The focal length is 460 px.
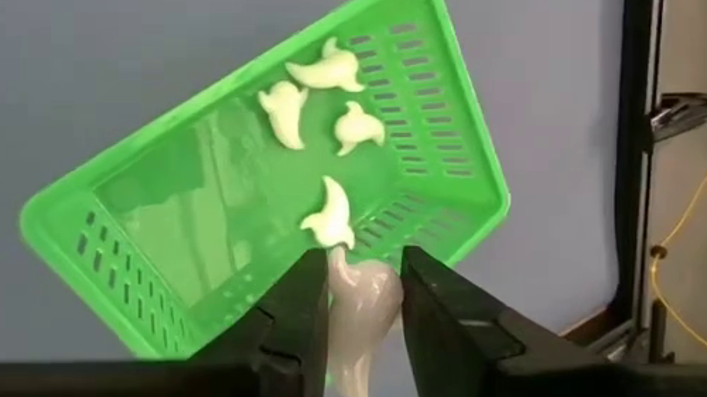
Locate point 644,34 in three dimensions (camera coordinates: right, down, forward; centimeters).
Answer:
(19.5, -11.1, 32.4)

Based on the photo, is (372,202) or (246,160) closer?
(246,160)

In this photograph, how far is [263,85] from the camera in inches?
7.50

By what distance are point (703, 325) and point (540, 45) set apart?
3.055m

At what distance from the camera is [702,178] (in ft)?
7.624

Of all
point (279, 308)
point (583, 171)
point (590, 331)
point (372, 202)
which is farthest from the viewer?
point (590, 331)

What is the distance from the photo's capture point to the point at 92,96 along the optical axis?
0.524ft

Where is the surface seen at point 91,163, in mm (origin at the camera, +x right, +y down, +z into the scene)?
(-69, -9, 115)

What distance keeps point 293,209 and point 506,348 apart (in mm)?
155

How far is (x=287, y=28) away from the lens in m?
0.197

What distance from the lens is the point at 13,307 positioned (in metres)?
0.156

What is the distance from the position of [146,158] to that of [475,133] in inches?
5.24

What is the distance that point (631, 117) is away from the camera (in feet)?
1.128

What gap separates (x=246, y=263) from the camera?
20.3 cm

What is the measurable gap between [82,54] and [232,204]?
8.0 cm

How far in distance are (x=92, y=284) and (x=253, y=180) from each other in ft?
0.288

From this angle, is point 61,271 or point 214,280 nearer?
point 61,271

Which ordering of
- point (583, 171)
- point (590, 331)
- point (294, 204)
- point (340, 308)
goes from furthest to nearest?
point (590, 331), point (583, 171), point (294, 204), point (340, 308)

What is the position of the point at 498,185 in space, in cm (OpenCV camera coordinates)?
(6.2, -0.6, 20.3)

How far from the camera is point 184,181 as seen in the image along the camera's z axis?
18.1 centimetres

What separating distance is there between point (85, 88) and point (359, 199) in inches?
5.04

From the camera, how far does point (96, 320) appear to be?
17.3 centimetres
